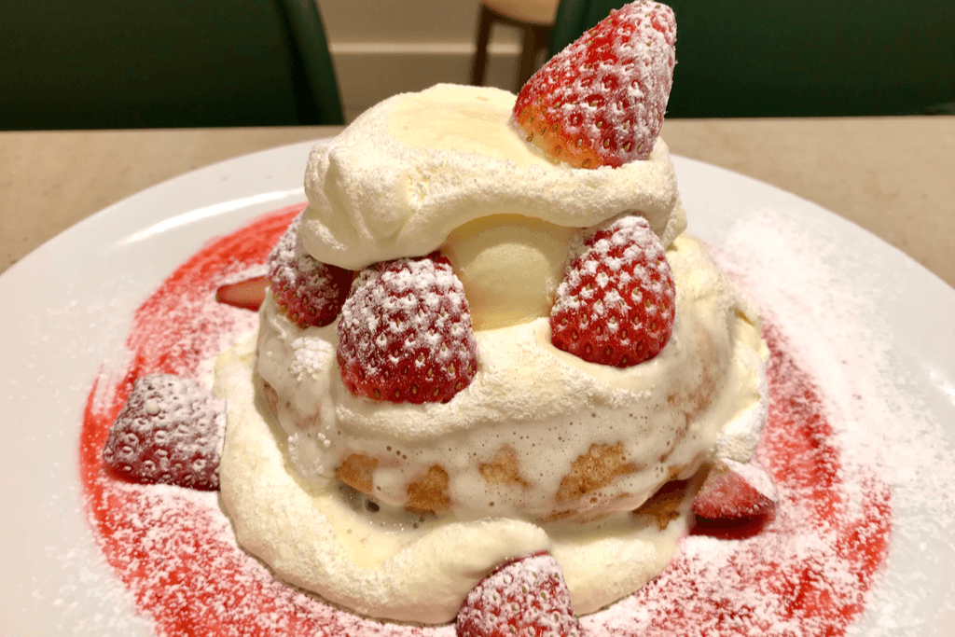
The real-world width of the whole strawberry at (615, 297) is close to 2.6cm.
